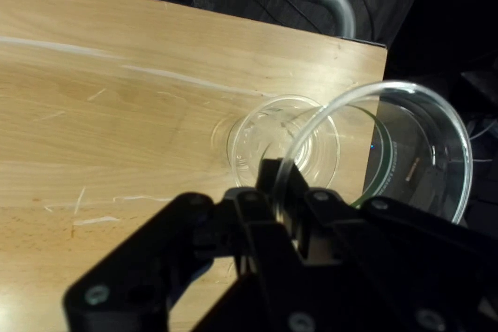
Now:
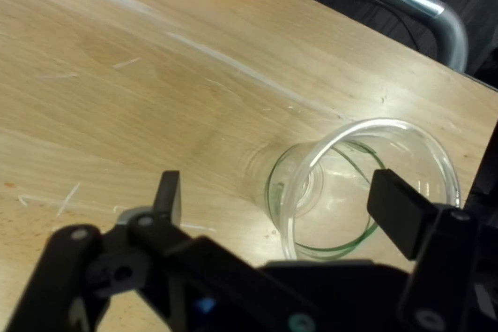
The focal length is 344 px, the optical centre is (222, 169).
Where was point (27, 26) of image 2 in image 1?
[19, 85]
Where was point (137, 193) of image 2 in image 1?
[128, 185]
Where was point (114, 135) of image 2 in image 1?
[101, 148]
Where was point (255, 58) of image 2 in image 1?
[188, 67]
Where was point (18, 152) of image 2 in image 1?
[37, 175]
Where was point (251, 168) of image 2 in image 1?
[205, 148]
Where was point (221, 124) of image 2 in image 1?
[176, 121]
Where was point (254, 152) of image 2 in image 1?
[205, 136]
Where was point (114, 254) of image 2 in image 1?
on the gripper
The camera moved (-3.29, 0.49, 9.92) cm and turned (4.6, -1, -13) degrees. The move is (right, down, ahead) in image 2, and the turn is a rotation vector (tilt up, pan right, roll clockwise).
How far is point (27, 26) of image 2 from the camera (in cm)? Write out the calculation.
Same point in image 1: (19, 85)
Lens distortion: small
Corrected for the turn = (19, 85) rotated by (-4.6, 1, 13) degrees = (51, 73)
Parallax in y = 73 − 26 = 47 px
Pixels from centre = 73 − 169 = -96 px
Depth = (focal length × move down − pixels from centre × move ahead) ÷ parallax = (344 × 0.49 − (-96) × 9.92) ÷ 47 = (168.56 − (-952.32)) ÷ 47 = 1120.88 ÷ 47 = 23.8 cm
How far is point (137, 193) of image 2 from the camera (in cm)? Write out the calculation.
Same point in image 1: (128, 185)
Lens distortion: small
Corrected for the turn = (128, 185) rotated by (-4.6, 1, 13) degrees = (130, 192)
Parallax in x = 130 − 137 = -7 px, too small to triangulate
Depth ≈ 26.1 cm
